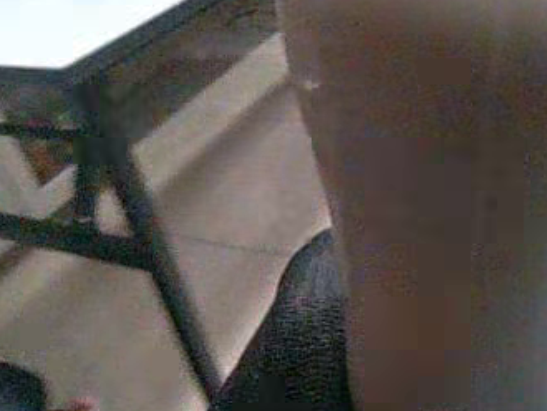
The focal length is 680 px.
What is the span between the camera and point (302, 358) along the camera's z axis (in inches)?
2.56

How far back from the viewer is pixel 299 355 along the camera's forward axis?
0.065 metres

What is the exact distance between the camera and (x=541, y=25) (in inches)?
2.13

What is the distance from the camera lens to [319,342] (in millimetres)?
66

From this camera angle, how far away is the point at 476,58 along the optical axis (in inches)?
2.20

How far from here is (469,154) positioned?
0.059 m

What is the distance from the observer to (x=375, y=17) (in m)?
0.059
